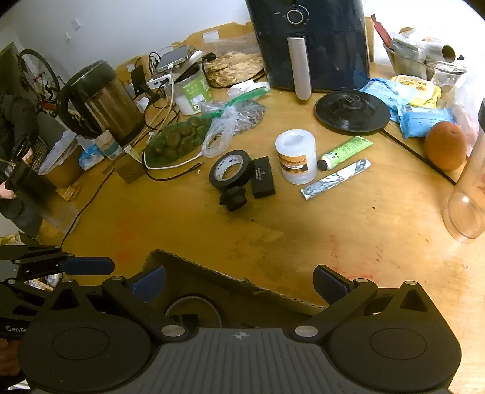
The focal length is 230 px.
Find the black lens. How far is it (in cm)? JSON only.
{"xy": [233, 198], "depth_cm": 31.0}
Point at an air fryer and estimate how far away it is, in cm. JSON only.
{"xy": [309, 42], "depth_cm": 34.6}
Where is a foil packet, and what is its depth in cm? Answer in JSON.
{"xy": [335, 179], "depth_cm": 30.1}
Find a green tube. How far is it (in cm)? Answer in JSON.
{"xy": [346, 151], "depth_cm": 30.9}
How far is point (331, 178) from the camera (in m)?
0.303
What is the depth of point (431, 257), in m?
0.204
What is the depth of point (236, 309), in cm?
24.6
